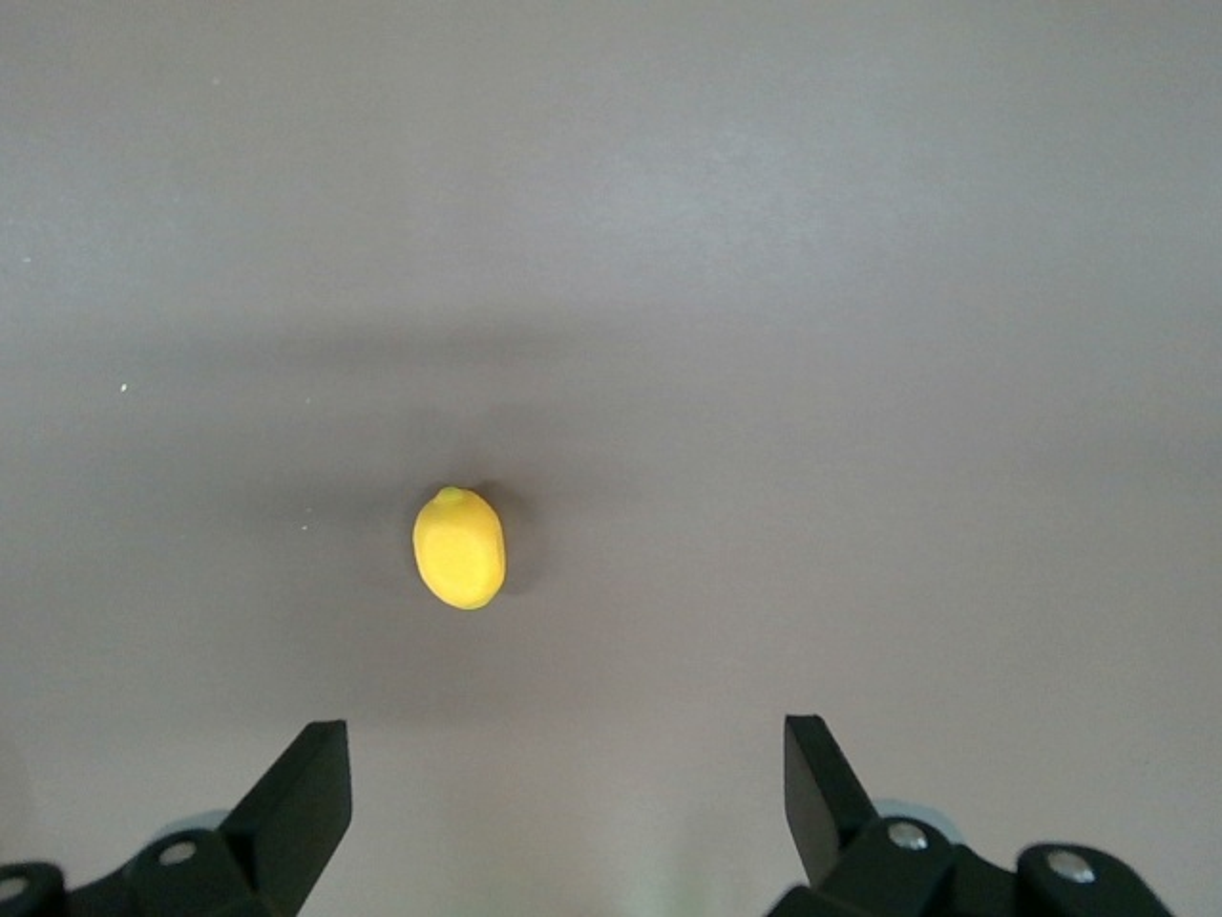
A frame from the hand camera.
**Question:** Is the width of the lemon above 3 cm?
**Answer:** yes

